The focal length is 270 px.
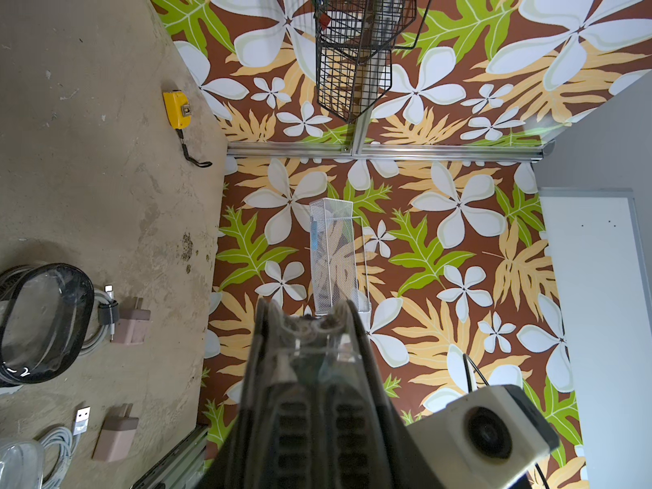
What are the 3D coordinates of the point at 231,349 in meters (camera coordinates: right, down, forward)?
(-0.259, 0.266, 0.737)

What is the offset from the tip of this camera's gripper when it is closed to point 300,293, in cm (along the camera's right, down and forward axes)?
(-6.9, 7.8, 67.4)

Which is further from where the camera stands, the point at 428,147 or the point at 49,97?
the point at 428,147

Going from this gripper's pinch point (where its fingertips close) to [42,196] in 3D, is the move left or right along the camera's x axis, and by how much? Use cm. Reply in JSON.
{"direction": "left", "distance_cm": 28.5}

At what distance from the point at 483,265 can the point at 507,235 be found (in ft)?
0.38

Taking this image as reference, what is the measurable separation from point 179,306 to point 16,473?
329mm

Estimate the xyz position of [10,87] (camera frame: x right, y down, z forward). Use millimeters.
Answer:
(-285, -133, 235)

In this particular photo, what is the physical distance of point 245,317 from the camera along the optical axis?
2.481 feet

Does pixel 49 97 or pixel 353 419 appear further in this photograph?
pixel 49 97

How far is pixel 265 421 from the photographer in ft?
0.20

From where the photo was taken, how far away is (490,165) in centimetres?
86.9

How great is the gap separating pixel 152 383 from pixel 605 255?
117.2 cm

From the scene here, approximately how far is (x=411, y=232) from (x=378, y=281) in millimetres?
169

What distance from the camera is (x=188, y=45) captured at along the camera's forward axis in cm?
52.1

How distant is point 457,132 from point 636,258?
61.9 cm

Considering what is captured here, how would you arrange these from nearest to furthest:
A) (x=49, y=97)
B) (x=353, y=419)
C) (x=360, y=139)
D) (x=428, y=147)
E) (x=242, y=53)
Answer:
(x=353, y=419), (x=49, y=97), (x=242, y=53), (x=360, y=139), (x=428, y=147)

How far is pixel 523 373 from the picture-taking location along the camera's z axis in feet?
2.38

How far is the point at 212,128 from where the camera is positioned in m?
0.67

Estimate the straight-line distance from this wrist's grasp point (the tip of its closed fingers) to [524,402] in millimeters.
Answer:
112

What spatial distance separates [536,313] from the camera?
0.76 metres

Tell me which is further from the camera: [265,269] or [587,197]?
[587,197]

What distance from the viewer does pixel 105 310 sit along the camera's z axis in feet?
1.12

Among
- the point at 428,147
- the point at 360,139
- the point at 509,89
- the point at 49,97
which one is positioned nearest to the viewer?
the point at 49,97

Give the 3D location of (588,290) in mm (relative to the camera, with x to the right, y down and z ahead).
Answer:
(730, 121, 793)

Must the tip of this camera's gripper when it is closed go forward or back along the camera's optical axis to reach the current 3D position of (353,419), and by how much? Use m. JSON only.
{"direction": "back", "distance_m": 0.031}

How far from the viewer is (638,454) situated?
0.71 metres

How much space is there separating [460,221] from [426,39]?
0.47 meters
